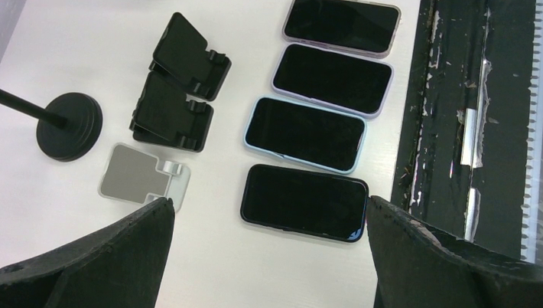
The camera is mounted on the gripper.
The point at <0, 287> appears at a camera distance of 2 inches.
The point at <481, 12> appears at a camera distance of 16 inches.
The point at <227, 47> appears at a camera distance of 19 inches.
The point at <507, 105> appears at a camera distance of 15 inches.
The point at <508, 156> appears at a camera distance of 14 inches.
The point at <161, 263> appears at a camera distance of 5 inches.
